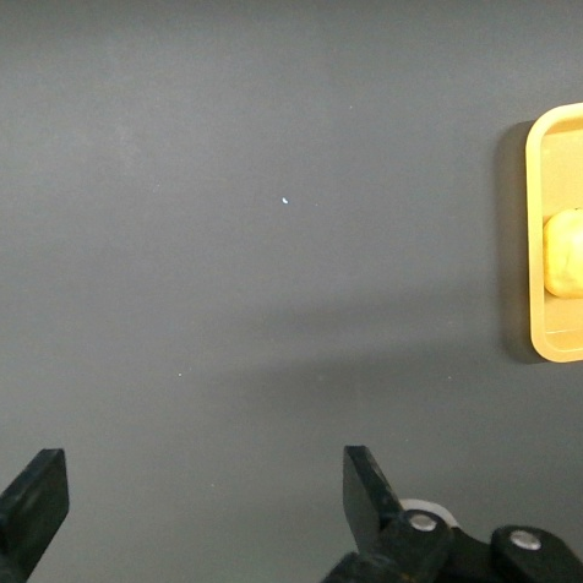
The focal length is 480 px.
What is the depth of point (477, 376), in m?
0.535
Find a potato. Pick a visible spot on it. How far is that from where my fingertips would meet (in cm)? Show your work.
Where the fingertips would meet: at (206, 478), depth ≈ 16.4 cm
Potato: at (579, 252), depth ≈ 46.0 cm
Ahead = object depth - fingertip depth = 46.0 - 16.4 = 29.6 cm
Right of the fingertips ≈ 34.6 cm
Down from the fingertips ≈ -10.8 cm
Distance = √(ahead² + right² + down²) = √(29.6² + 34.6² + (-10.8)²) = 46.8 cm
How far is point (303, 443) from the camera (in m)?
0.552
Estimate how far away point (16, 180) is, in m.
0.497
